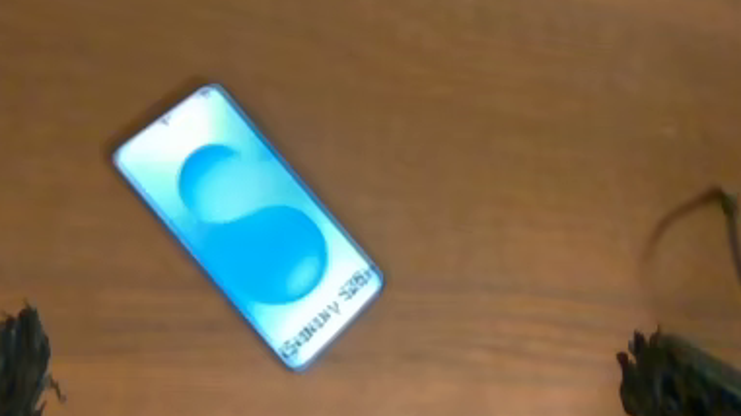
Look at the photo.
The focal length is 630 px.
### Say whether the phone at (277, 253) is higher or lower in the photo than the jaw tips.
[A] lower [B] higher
B

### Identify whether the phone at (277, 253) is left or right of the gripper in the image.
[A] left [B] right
A

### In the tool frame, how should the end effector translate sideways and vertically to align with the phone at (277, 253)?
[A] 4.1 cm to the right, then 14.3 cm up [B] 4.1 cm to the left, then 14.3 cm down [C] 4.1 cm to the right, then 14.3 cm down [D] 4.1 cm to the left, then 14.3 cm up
B

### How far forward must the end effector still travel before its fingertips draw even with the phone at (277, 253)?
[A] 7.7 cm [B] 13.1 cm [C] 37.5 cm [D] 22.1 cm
D

